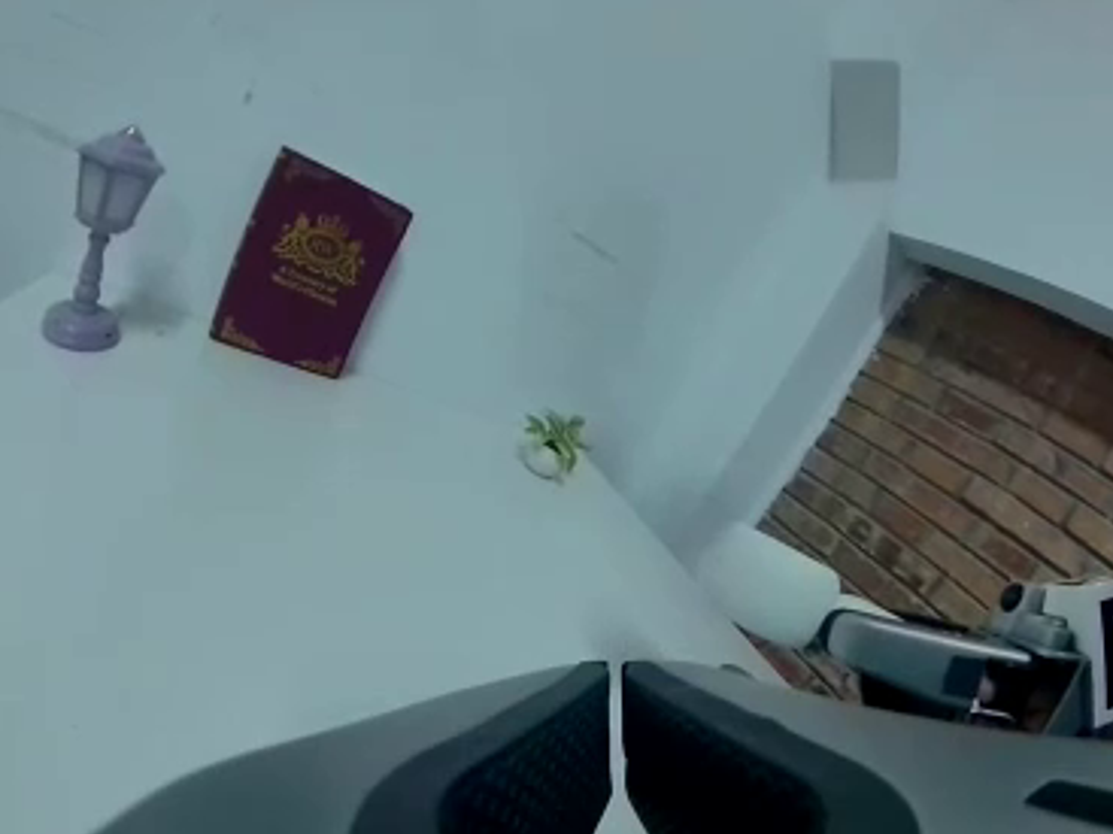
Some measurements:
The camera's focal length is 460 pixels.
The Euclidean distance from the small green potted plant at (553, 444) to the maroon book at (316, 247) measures 364 millimetres.
